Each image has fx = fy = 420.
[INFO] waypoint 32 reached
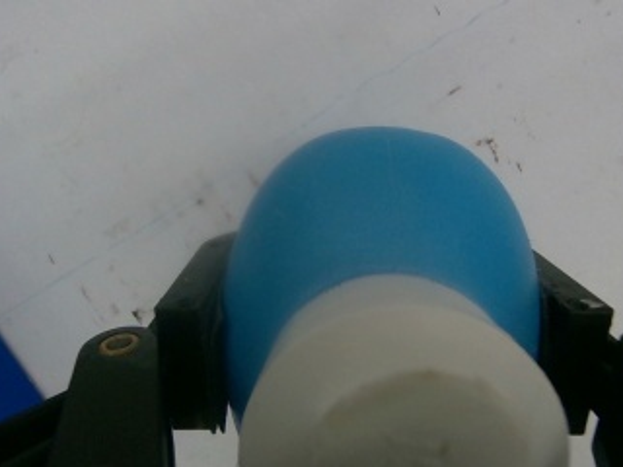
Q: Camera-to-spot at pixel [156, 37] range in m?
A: 0.219 metres.
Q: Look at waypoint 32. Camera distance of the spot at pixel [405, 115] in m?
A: 0.216 metres.
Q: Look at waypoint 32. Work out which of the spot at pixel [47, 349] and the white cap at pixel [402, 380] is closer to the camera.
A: The white cap at pixel [402, 380].
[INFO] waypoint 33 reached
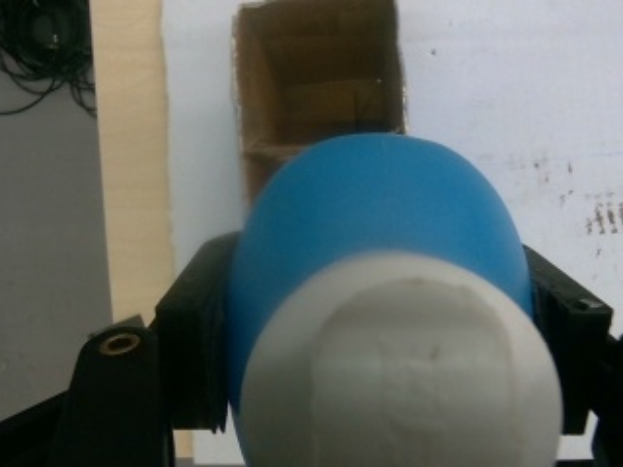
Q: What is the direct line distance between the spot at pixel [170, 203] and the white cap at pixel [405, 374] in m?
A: 0.431 metres.
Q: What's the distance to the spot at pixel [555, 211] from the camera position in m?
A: 0.406 metres.
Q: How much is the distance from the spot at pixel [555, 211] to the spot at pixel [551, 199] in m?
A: 0.012 metres.
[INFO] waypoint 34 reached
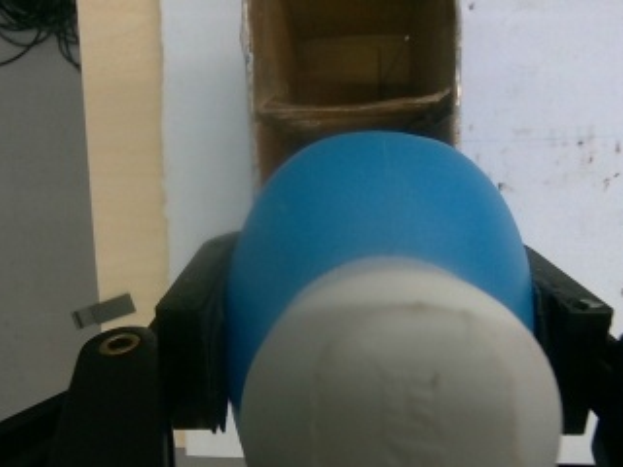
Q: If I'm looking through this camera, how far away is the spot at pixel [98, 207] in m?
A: 0.423 metres.
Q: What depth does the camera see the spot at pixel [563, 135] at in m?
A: 0.359 metres.
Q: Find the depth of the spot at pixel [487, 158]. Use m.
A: 0.366 metres.
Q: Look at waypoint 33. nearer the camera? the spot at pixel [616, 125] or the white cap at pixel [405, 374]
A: The white cap at pixel [405, 374].
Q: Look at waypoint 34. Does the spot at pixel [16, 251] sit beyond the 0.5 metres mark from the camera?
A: Yes.
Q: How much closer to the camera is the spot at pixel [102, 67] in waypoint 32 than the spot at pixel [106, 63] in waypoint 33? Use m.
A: 0.244 metres.
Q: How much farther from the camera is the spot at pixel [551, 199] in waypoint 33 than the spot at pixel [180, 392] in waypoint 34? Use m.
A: 0.333 metres.
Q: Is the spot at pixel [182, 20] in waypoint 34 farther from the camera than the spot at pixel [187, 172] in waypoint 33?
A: No.
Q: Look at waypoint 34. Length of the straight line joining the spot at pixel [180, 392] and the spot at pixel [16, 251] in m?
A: 1.311 metres.
